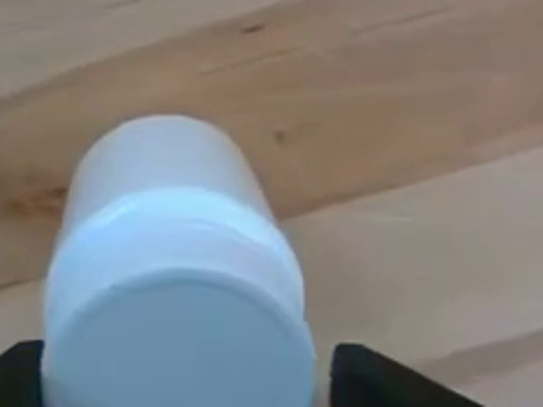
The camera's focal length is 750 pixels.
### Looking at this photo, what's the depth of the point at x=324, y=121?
In this image, the depth of the point at x=324, y=121 is roughly 159 millimetres.

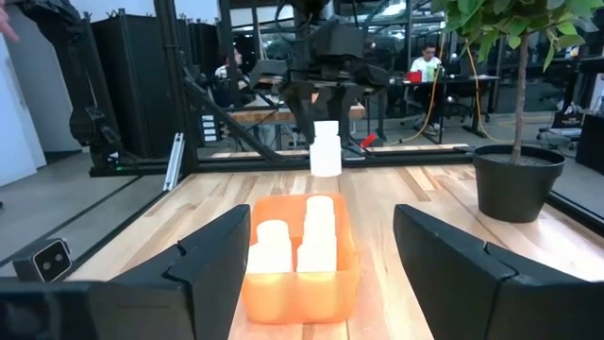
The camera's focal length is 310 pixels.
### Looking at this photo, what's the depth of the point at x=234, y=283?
In this image, the depth of the point at x=234, y=283 is roughly 85 millimetres.

